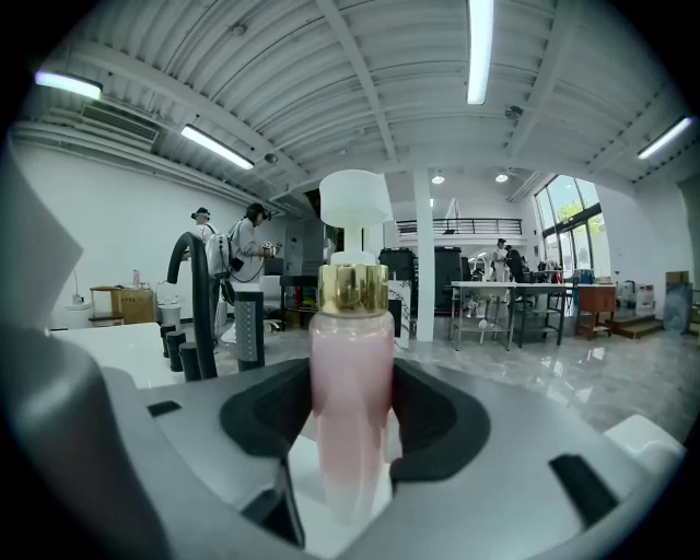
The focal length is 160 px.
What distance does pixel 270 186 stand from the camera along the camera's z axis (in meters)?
3.045

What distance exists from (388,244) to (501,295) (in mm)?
2575

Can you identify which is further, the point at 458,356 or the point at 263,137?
the point at 263,137

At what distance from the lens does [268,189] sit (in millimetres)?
3321

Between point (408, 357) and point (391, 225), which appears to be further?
point (391, 225)

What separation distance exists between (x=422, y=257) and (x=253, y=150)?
124.91 inches

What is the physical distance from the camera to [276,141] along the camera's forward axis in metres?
1.959

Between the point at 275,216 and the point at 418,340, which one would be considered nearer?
the point at 418,340

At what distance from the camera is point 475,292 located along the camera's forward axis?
1704 mm

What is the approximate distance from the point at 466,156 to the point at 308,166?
8.814ft

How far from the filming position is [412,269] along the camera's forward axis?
2.509 meters

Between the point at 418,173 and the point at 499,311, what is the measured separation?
233.5 cm

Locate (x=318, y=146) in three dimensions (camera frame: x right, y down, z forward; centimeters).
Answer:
(-56.3, -212.9, 215.5)

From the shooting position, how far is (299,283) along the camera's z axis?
229.6cm

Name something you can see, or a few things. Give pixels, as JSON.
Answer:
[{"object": "bottle", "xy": [353, 405]}]

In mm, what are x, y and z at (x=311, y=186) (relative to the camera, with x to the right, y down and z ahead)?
(-854, -1860, 2946)

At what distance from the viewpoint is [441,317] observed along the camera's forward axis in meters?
2.157

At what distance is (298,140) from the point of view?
1995 millimetres
